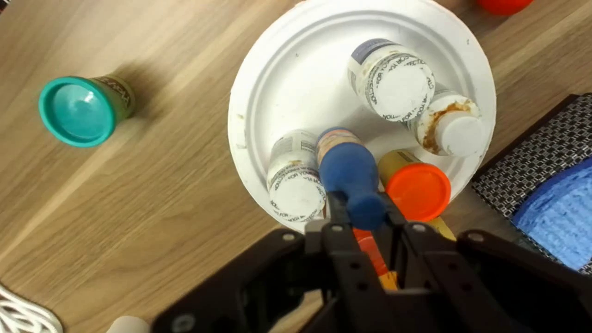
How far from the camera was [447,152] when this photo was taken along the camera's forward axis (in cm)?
20.8

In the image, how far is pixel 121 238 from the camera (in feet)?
1.138

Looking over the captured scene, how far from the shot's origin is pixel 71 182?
12.66 inches

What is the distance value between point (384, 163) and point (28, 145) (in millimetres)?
320

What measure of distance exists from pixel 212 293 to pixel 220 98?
22.2 centimetres

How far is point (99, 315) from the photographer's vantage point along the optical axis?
389 millimetres

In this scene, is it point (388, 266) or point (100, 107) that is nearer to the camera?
point (388, 266)

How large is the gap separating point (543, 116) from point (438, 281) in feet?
0.920

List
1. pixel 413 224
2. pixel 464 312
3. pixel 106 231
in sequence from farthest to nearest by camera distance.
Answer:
1. pixel 106 231
2. pixel 413 224
3. pixel 464 312

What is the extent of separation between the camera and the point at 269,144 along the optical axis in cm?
30.3

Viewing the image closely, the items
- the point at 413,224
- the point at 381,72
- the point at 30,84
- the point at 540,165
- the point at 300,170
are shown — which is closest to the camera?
the point at 413,224

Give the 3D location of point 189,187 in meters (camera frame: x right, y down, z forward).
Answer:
(-0.103, 0.018, 0.323)

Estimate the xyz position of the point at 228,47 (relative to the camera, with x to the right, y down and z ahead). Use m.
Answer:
(-0.055, -0.097, 0.273)

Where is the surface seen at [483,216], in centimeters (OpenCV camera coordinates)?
(18.4, 4.7, 33.6)

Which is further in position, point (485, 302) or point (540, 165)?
point (540, 165)

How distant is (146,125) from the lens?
0.299 metres

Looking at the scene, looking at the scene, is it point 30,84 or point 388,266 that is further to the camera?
point 30,84

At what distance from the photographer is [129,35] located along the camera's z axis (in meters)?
0.269

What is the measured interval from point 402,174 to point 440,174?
3.0cm

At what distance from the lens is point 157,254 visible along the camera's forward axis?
355 mm

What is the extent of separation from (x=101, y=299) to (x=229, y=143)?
0.799ft

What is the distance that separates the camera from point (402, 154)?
29.4 cm

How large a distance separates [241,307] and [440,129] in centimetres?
16.6
